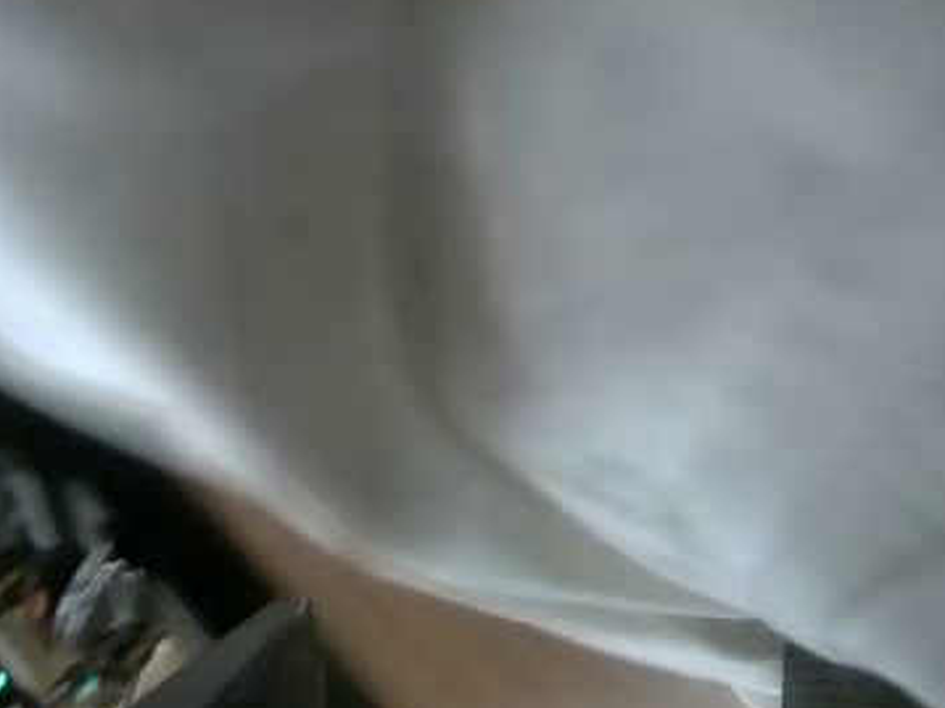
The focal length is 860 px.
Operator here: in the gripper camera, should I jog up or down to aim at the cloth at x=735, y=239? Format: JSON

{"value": "up"}

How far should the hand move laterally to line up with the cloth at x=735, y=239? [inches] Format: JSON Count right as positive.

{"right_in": 0.7}

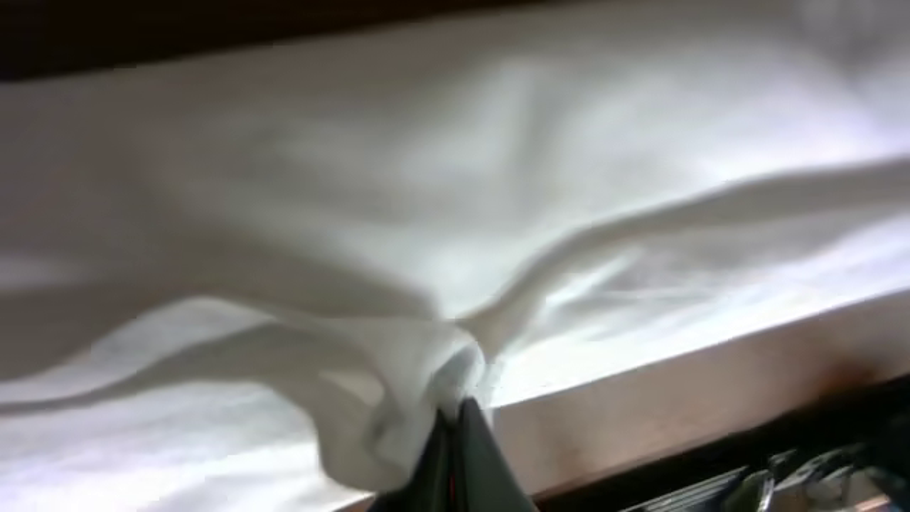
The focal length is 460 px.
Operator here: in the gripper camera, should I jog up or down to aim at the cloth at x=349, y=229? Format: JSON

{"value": "up"}

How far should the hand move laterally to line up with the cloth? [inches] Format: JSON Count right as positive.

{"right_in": -1.0}

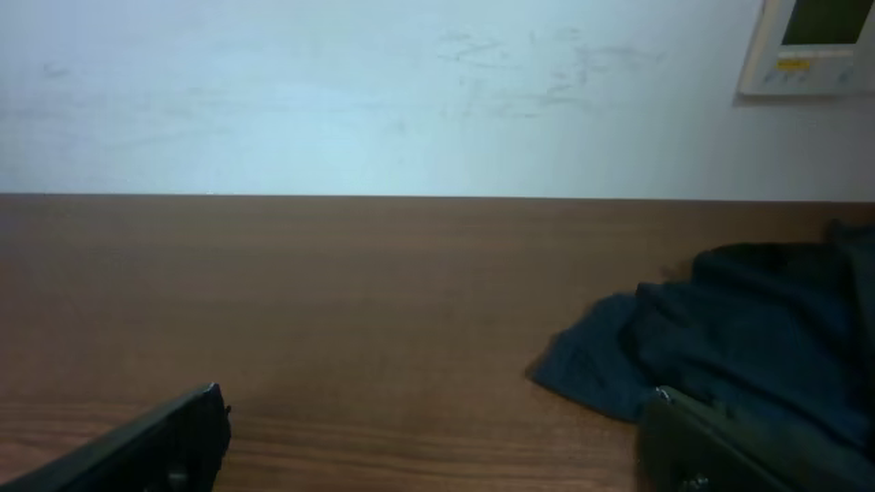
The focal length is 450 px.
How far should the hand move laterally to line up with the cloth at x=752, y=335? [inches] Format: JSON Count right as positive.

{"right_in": 9.0}

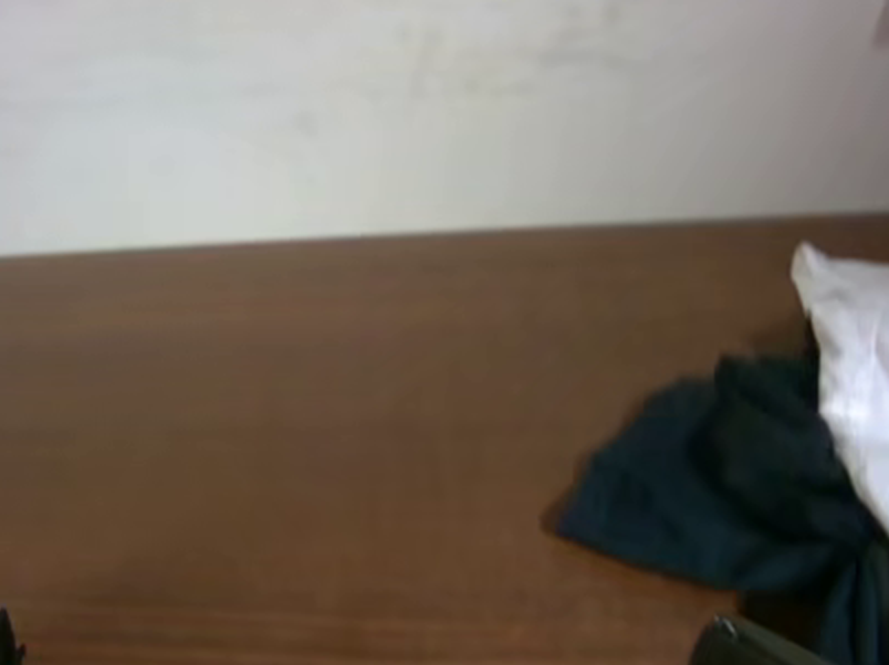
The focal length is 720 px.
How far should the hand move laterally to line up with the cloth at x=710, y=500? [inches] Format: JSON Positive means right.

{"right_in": 6.2}

